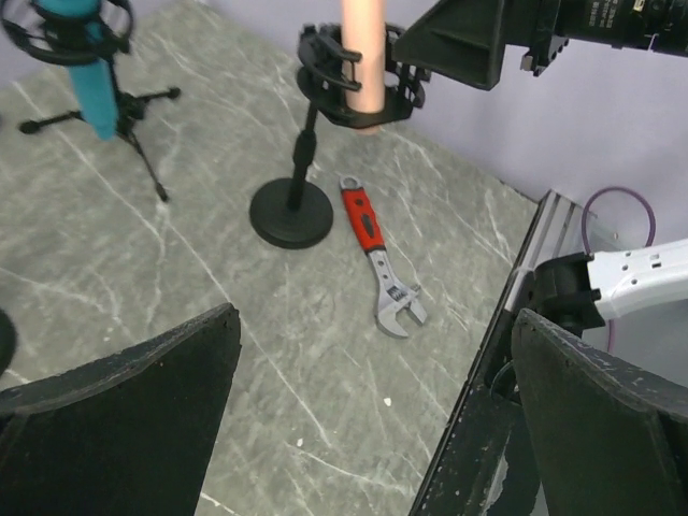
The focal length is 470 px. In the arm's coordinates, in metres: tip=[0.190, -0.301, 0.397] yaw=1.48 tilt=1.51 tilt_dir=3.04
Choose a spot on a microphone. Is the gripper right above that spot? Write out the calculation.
Microphone: at (74, 31)
Going straight down, the gripper lands at: (277, 497)
Offset right in the picture ≈ -0.232 m
Offset up in the picture ≈ 0.294 m
Picture right, in the arm's axes = (cos(yaw), sin(yaw)) = (cos(1.48), sin(1.48)) = (0.091, 0.996)
Picture up, in the arm's axes = (-sin(yaw), cos(yaw)) = (-0.996, 0.091)
Move = offset right × picture right + offset up × picture up = -0.232 × (0.091, 0.996) + 0.294 × (-0.996, 0.091) = (-0.314, -0.204) m
Goal = tip + move = (0.190, -0.301) + (-0.314, -0.204) = (-0.124, -0.505) m
Distance to move = √((-0.314)² + (-0.204)²) = 0.374 m
Lined up (within 0.02 m)? 0.374 ≥ 0.02, so no
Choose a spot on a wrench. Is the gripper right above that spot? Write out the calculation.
Wrench: at (397, 296)
Going straight down, the gripper lands at: (277, 497)
Offset right in the picture ≈ 0.110 m
Offset up in the picture ≈ 0.234 m
Picture right, in the arm's axes = (cos(yaw), sin(yaw)) = (cos(1.48), sin(1.48)) = (0.091, 0.996)
Picture up, in the arm's axes = (-sin(yaw), cos(yaw)) = (-0.996, 0.091)
Move = offset right × picture right + offset up × picture up = 0.110 × (0.091, 0.996) + 0.234 × (-0.996, 0.091) = (-0.223, 0.131) m
Goal = tip + move = (0.190, -0.301) + (-0.223, 0.131) = (-0.033, -0.170) m
Distance to move = √((-0.223)² + 0.131²) = 0.259 m
Lined up (within 0.02 m)? 0.259 ≥ 0.02, so no
